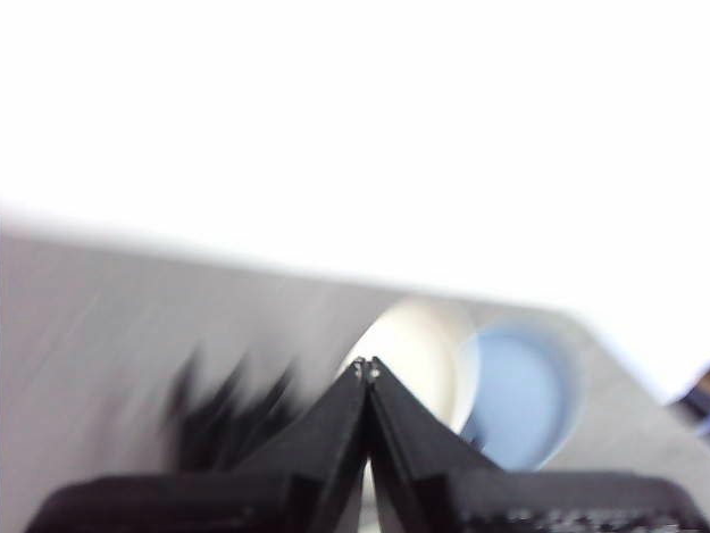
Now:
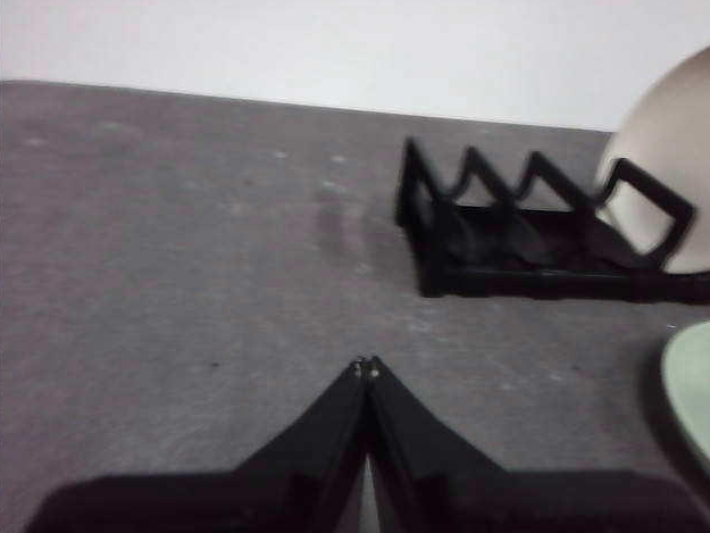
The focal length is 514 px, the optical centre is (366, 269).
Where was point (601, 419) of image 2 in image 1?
out of view
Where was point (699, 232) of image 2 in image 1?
hidden
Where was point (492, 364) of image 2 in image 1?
out of view
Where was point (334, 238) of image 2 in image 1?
[115, 414]
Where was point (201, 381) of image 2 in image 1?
out of view
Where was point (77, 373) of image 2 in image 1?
out of view
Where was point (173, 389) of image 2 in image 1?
out of view
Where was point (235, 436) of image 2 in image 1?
out of view
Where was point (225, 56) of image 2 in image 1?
[46, 172]
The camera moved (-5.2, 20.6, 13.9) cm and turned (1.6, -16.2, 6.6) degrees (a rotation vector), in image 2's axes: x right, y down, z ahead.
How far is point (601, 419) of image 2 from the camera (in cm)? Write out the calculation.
In image 1: out of view, so can't triangulate
Estimated depth ≈ 29.0 cm
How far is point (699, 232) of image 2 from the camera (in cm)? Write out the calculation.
In image 1: hidden, so can't triangulate
Estimated depth ≈ 39.5 cm
